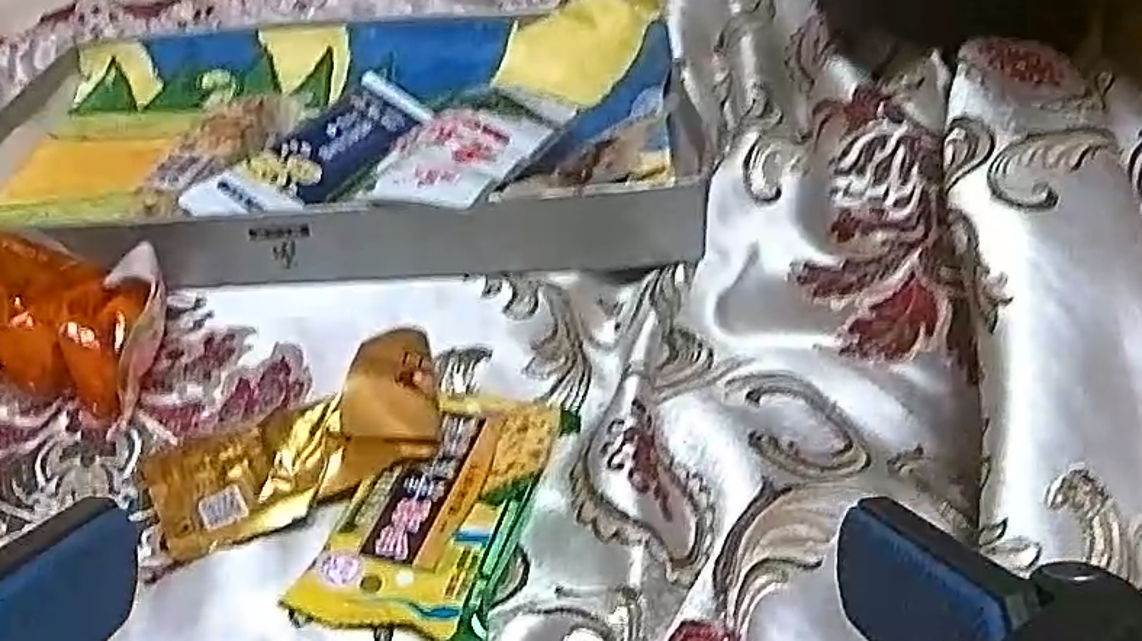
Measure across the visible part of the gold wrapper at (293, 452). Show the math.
True size ≈ 9.8 cm
Opposite edges: (158, 523), (435, 379)
Size in pixels = sqrt((435 - 158)^2 + (523 - 379)^2) = 312 px
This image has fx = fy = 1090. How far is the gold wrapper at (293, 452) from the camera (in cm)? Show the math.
Depth = focal length * true size / size in pixels = 1090 * 9.8 / 312 = 34.2 cm
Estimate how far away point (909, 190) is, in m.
0.419
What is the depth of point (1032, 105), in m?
0.391
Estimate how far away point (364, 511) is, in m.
0.309
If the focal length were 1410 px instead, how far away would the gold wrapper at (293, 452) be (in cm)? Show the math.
Depth = focal length * true size / size in pixels = 1410 * 9.8 / 312 = 44.3 cm
